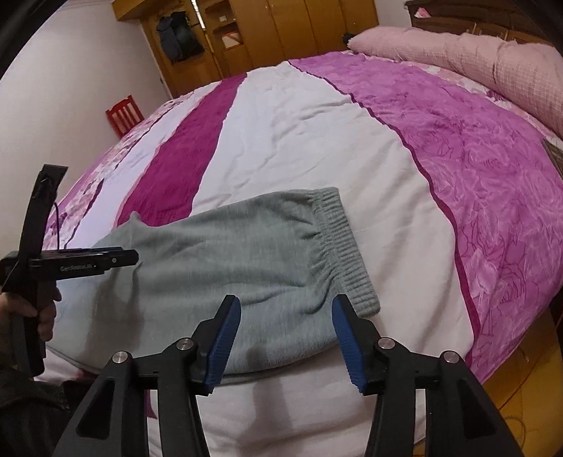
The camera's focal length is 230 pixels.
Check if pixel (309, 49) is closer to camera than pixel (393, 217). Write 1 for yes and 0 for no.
0
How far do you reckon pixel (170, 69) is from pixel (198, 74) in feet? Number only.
1.6
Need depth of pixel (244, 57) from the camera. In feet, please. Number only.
8.1
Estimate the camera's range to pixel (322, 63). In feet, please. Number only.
2.9
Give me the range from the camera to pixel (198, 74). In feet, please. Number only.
8.8
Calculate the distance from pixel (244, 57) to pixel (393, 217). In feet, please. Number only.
11.0
